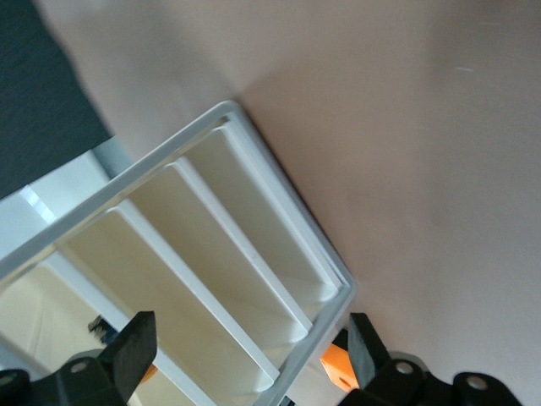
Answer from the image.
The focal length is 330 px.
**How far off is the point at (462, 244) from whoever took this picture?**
27.3 cm.

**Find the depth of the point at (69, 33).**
51.1 cm.

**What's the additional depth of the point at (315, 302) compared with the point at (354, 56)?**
19.1 cm.

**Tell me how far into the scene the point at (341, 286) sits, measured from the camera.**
42.4 cm.

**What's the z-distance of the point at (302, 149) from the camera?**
33.1 cm.

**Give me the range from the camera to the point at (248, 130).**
35.4 cm.

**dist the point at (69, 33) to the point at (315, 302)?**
55.3 cm.

